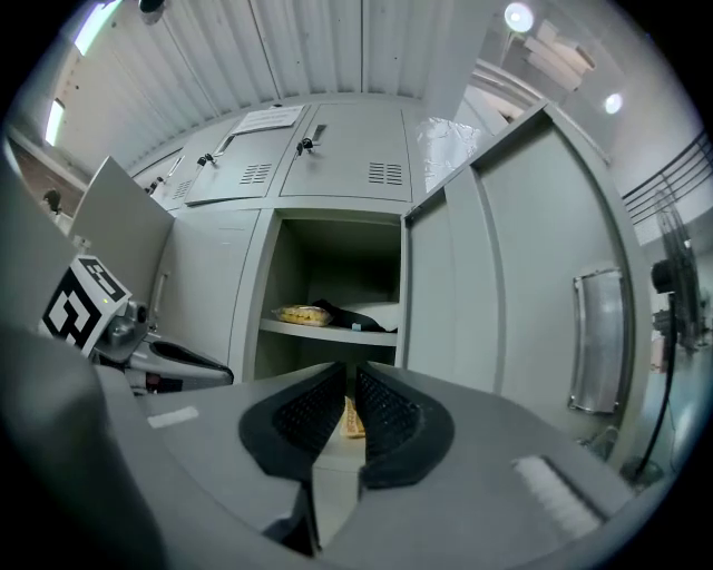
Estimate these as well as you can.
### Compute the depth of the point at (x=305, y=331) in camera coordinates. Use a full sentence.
Relative to the camera, the point at (x=305, y=331) sits at a depth of 29.0 cm.

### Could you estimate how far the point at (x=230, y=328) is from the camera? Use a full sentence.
The point at (x=230, y=328) appears at a camera distance of 23.8 cm.

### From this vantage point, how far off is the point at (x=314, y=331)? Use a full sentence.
The point at (x=314, y=331) lies at roughly 29.1 cm from the camera.

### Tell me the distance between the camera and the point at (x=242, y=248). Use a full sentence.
The depth of the point at (x=242, y=248) is 27.0 cm.

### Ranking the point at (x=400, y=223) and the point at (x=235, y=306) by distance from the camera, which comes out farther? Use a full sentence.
Ranking the point at (x=400, y=223) and the point at (x=235, y=306) by depth, the farther comes out as the point at (x=400, y=223).

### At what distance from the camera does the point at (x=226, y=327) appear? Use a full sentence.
Along the camera's viewing axis, the point at (x=226, y=327) is 23.9 cm out.

